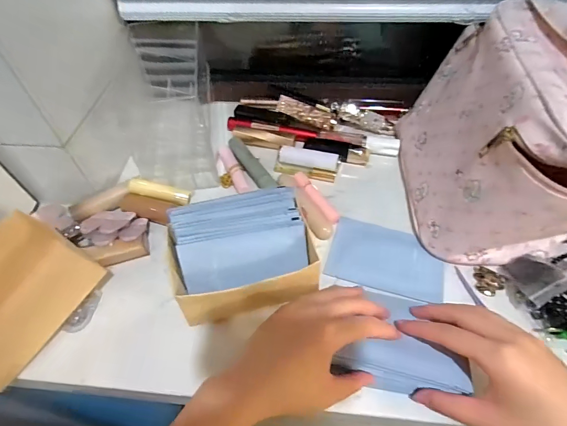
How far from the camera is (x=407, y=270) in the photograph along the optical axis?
14.42 inches

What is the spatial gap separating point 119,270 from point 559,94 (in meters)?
0.426

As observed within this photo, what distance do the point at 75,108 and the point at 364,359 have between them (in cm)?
38.3

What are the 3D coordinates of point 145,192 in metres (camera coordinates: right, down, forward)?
(-0.162, -0.024, 0.416)

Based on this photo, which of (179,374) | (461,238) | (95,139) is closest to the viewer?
(461,238)

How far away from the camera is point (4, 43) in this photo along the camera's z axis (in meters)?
0.291

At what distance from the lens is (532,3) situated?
35.4 cm

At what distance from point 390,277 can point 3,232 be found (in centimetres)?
37.4

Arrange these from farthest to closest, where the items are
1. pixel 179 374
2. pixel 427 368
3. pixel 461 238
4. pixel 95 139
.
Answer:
pixel 95 139, pixel 179 374, pixel 461 238, pixel 427 368

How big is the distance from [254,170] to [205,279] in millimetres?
167

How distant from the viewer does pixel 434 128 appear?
1.302 feet

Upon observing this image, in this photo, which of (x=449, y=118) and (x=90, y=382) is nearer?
(x=90, y=382)

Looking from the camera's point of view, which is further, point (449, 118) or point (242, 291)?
point (449, 118)

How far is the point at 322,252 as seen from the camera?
15.25 inches

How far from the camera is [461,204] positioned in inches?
12.71

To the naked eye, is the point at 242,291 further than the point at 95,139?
No

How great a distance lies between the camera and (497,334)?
0.834 feet

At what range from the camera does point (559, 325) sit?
31.3 centimetres

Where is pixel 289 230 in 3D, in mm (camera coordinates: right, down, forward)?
(6, 16, 331)

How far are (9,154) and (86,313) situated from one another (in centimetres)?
20.6

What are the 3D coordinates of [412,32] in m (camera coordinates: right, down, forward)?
(0.201, -0.281, 0.550)

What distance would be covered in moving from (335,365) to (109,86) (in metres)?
0.394

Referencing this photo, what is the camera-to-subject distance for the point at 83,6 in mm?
375
